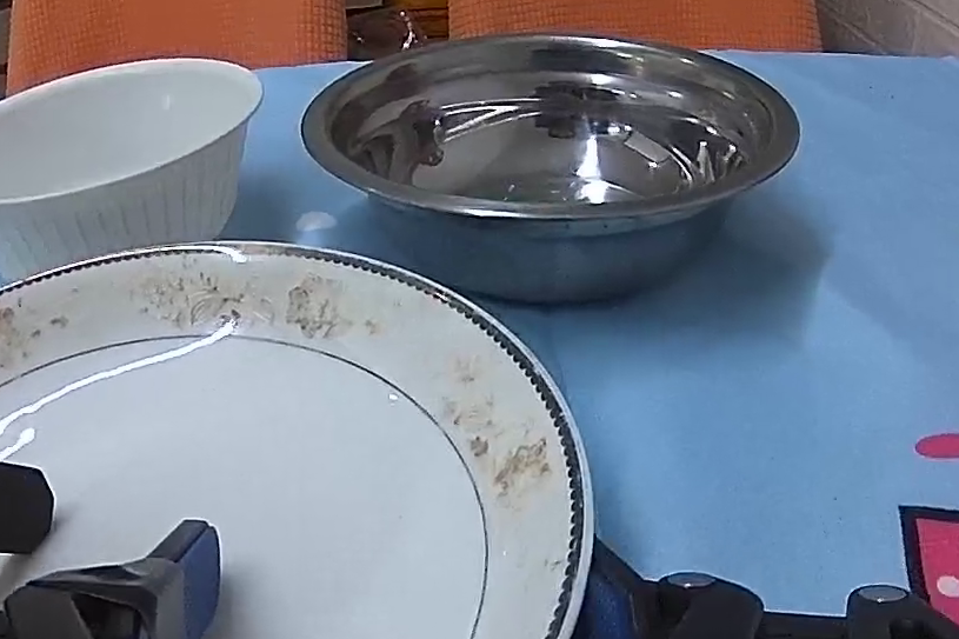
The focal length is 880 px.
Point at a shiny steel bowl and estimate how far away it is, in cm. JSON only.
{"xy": [523, 166], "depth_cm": 27.4}
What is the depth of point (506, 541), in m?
0.14
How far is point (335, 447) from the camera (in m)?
0.17
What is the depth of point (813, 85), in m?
0.36
